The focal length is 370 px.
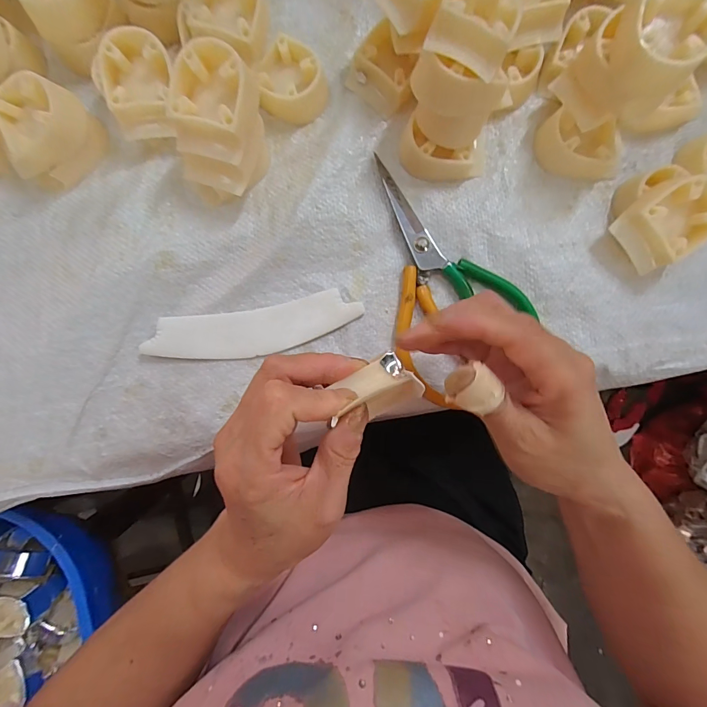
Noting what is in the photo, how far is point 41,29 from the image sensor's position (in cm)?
26.0

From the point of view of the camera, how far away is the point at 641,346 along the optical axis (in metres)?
0.27

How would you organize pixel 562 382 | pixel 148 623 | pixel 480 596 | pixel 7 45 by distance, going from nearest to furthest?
pixel 562 382 < pixel 148 623 < pixel 480 596 < pixel 7 45

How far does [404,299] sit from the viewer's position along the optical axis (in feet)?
0.88

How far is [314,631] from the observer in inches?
8.37

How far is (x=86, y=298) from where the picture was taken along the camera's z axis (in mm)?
263

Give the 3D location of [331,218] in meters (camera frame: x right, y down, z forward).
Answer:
(-0.016, -0.100, 0.275)

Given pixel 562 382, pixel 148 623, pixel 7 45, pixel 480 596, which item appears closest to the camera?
pixel 562 382

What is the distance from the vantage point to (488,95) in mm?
229

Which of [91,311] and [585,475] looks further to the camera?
[91,311]

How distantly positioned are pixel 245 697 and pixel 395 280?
0.832 ft

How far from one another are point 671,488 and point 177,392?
1.12 metres

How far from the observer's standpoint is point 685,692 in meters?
0.21

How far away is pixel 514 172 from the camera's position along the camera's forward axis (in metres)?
0.28

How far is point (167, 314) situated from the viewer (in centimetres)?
27.4

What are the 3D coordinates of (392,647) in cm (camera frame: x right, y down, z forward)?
(2.2, 16.3, 20.5)

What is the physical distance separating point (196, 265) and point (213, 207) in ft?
0.15

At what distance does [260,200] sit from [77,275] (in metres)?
0.14

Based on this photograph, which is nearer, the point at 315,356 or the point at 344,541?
the point at 315,356

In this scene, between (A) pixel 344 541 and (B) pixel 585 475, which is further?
(A) pixel 344 541

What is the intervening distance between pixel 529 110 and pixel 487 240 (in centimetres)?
10.8

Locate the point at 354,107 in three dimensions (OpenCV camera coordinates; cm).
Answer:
(0.1, -18.7, 28.2)

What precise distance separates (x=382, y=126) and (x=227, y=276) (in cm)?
16.4
